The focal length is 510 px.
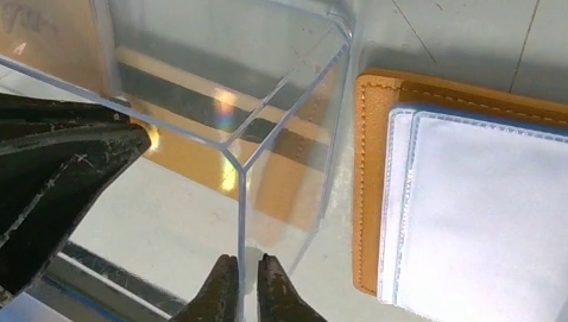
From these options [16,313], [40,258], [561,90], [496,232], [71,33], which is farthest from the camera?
[16,313]

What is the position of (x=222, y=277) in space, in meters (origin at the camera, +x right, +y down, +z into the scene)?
(-0.014, 0.027, 0.117)

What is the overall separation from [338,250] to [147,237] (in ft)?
0.411

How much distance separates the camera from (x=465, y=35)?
13.2cm

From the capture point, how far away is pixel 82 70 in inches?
8.37

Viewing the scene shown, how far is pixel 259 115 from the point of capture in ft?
0.591

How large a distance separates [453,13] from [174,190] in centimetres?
15.3

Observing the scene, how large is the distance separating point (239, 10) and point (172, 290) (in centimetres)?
20.7

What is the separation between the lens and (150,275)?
0.316 m

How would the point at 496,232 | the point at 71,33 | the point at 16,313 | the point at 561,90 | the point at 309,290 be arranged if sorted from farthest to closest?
the point at 16,313
the point at 309,290
the point at 71,33
the point at 496,232
the point at 561,90

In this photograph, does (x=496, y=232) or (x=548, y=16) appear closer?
(x=548, y=16)

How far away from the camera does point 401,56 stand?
144 millimetres

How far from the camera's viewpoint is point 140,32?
0.186 metres

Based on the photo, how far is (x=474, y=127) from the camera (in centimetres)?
13.6

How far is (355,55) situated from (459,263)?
0.249 ft

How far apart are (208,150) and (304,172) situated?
0.045 meters

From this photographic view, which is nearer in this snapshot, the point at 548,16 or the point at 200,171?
the point at 548,16

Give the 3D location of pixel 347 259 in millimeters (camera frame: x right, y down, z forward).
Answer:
(26, 41, 209)

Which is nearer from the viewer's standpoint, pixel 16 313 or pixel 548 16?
pixel 548 16

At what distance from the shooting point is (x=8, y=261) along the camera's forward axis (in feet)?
0.553

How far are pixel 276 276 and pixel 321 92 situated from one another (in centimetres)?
6.5

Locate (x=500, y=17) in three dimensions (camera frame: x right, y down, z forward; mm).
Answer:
(50, -33, 126)

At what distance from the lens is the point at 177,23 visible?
175 millimetres
